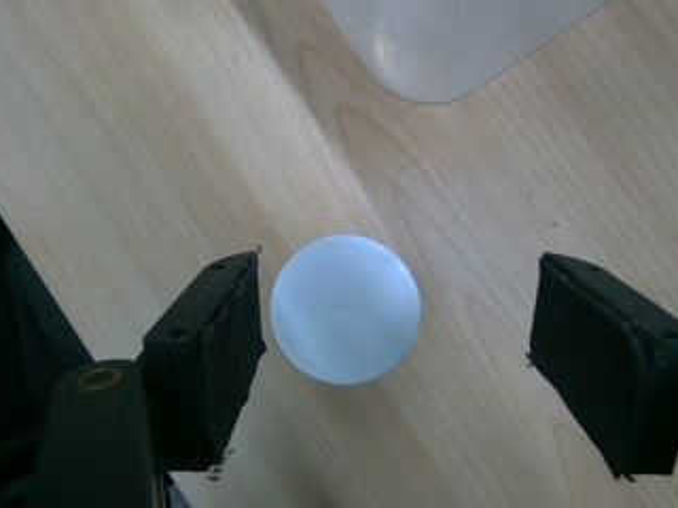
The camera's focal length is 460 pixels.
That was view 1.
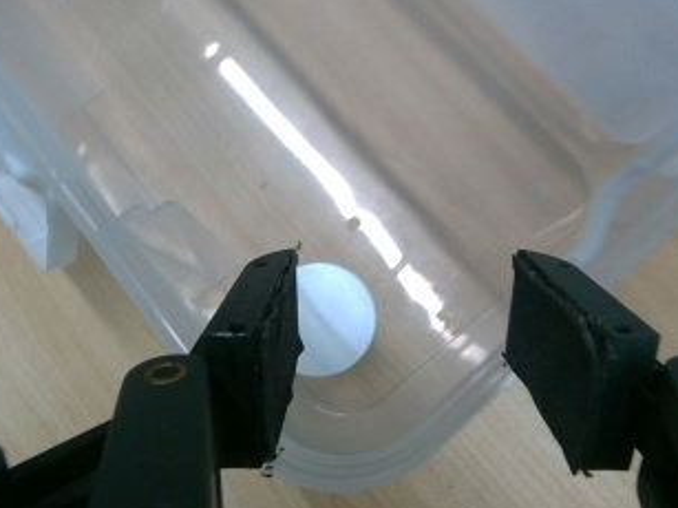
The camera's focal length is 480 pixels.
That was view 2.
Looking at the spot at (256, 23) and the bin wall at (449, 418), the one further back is the spot at (256, 23).
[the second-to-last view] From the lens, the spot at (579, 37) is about 17 cm away.
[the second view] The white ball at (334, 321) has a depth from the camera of 22 cm.
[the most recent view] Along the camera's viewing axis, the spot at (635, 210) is 23 cm out.
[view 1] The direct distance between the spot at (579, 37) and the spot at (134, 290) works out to 19 cm.
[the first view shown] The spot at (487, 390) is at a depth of 17 cm.
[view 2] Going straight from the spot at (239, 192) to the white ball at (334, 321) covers 8 cm.
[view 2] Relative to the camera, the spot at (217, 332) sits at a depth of 7 cm.
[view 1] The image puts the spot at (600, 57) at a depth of 17 cm.
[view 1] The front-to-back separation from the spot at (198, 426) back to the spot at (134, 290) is 10 cm.
